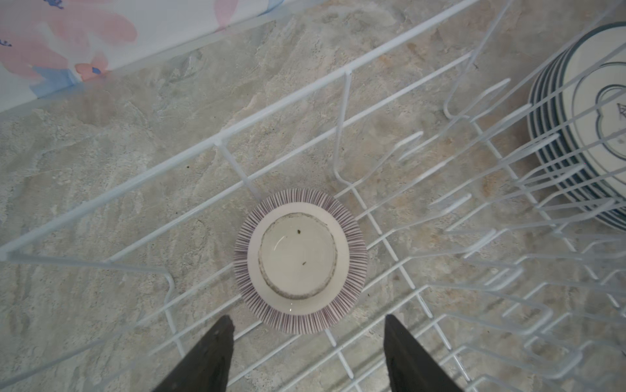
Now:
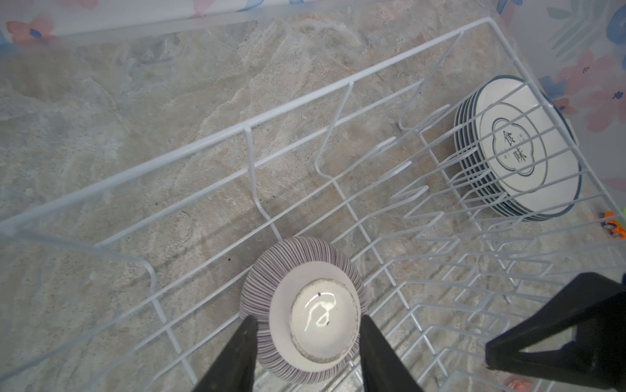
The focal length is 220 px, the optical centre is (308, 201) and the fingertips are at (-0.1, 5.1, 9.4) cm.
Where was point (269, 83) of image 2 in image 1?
[286, 84]
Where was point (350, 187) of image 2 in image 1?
[376, 191]
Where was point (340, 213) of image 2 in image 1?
[363, 223]
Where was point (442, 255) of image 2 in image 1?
[507, 280]
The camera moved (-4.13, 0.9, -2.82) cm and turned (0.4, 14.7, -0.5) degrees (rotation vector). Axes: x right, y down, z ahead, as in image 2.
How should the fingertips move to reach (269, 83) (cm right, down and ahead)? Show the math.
In image 1: (286, 84)
Lens distortion: small
Without the rotation = (286, 84) rotated by (-0.4, -14.7, 0.5) degrees = (227, 78)
Disparity in x = 227 - 269 = -42 px
Pixels from centre = 227 - 308 = -81 px
Depth = (focal length * move right - pixels from centre * move ahead) / disparity = (220 * (-4.13) - (-81) * (-2.82)) / (-42) = (-908.6 - 228.42) / (-42) = -1137.02 / (-42) = 27.1 cm
Right of the camera: about -4.8 cm
Down from the camera: about -13.5 cm
From the fingertips = (right, down, depth) - fingertips = (-4.8, -13.5, 27.1) - (-0.1, 5.1, 9.4) = (-4.7, -18.6, 17.7) cm
Would the fingertips close on that exact spot? no
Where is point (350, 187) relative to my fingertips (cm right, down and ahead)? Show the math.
In image 1: (376, 191)
Lens distortion: small
Without the rotation = (376, 191) rotated by (-0.4, -14.7, 0.5) degrees = (318, 193)
Disparity in x = 318 - 350 = -32 px
Pixels from centre = 318 - 308 = 10 px
Depth = (focal length * move right - pixels from centre * move ahead) / disparity = (220 * (-4.13) - 10 * (-2.82)) / (-32) = (-908.6 - (-28.2)) / (-32) = -880.4 / (-32) = 27.5 cm
Right of the camera: about 5.3 cm
Down from the camera: about -1.6 cm
From the fingertips = (right, down, depth) - fingertips = (5.3, -1.6, 27.5) - (-0.1, 5.1, 9.4) = (5.4, -6.7, 18.1) cm
Would the fingertips close on that exact spot? no
